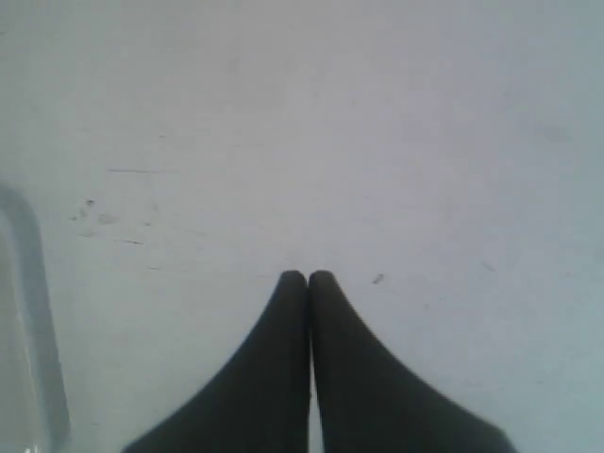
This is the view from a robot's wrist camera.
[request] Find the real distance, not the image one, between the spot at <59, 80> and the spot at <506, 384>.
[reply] 292 mm
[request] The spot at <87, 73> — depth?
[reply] 246 mm
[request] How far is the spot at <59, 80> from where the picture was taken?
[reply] 248 mm
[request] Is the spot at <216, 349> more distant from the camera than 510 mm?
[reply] no
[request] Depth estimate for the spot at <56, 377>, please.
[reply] 286 mm
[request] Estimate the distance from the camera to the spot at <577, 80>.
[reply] 225 mm
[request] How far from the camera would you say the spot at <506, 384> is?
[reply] 259 mm
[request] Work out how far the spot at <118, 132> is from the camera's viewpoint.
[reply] 251 mm
